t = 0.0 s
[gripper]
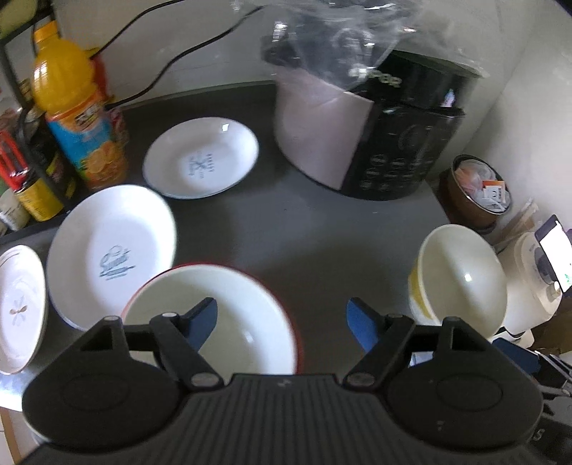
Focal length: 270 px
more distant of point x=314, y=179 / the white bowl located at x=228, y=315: Point x=314, y=179
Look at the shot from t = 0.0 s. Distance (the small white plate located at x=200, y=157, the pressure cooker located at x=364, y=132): 25.8 cm
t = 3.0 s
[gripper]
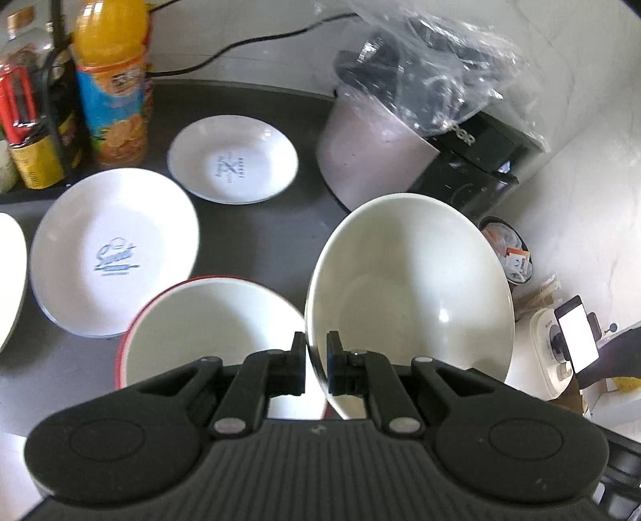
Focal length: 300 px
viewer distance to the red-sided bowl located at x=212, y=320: 25.0 cm
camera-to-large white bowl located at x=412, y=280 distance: 19.8 cm
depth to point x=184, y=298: 21.9 cm
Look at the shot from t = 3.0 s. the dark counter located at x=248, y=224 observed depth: 35.9 cm
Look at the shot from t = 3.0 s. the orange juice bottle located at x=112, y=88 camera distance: 21.1 cm
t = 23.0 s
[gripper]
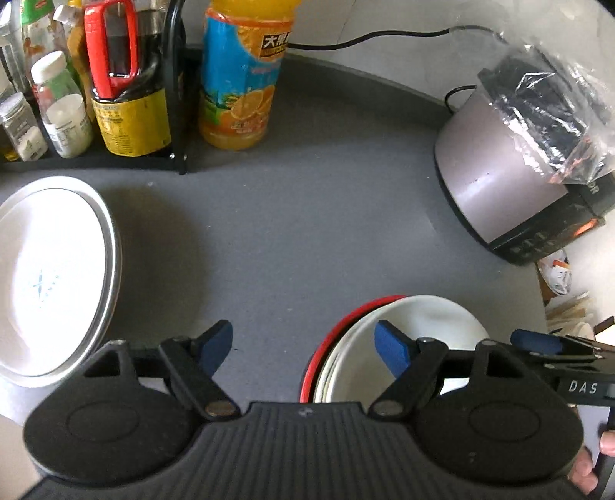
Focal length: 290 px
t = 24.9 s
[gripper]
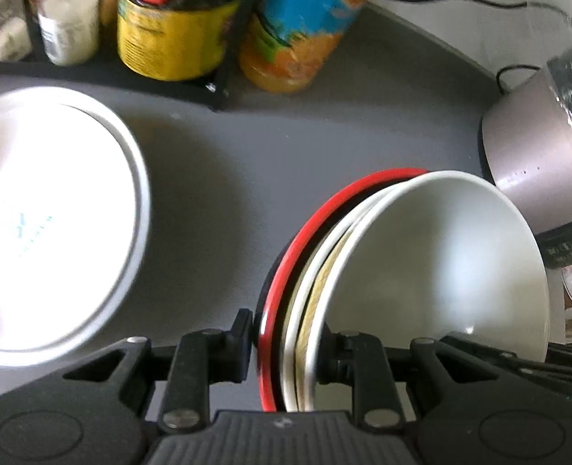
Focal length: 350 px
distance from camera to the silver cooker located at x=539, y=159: 31.2 cm
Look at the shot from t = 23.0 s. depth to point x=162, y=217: 26.5 cm
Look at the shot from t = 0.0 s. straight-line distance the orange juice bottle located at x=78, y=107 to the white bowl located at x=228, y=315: 30.7 cm
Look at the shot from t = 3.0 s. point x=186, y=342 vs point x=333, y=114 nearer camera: Point x=186, y=342
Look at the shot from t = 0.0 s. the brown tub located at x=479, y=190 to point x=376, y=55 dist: 66.0 cm
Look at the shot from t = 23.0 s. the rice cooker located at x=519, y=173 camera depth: 24.8 cm
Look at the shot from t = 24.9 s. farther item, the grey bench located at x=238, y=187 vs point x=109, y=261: The grey bench located at x=238, y=187
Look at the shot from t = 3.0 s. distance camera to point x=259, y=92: 42.9 cm
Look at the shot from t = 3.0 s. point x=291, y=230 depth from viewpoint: 37.5 cm
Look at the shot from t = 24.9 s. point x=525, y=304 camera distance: 15.3 cm
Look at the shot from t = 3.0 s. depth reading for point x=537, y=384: 44.9 cm
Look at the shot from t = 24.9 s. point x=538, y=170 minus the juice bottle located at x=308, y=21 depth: 8.4 cm
